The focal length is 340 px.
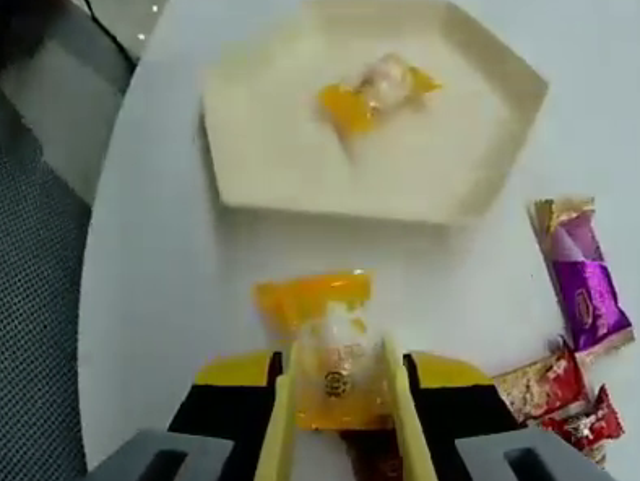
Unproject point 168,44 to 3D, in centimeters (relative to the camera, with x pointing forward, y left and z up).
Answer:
(28.8, 16.2, 19.6)

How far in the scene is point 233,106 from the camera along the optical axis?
0.212 meters

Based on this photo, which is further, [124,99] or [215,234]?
[124,99]

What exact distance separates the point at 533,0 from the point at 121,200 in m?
0.446

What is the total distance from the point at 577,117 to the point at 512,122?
0.069 meters

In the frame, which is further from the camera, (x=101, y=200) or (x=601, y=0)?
(x=601, y=0)

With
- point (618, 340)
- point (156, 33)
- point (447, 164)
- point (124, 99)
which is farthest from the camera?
point (156, 33)

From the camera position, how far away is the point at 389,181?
17.6 centimetres

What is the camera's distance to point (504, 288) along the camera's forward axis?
0.149 m

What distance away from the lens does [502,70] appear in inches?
7.19

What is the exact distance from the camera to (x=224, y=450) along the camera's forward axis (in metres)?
0.060

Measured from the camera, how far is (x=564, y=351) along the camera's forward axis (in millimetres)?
120

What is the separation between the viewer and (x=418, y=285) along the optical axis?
0.157m

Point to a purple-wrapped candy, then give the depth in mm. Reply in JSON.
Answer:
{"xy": [587, 281], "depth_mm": 126}

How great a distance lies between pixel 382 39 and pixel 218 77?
5.06 inches

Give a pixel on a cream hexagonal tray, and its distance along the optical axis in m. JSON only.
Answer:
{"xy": [489, 156], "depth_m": 0.171}

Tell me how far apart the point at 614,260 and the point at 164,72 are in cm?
37.2

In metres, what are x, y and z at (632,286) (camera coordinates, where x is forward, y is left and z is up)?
(0.132, -0.174, -0.033)

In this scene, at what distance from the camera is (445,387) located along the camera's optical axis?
82 mm
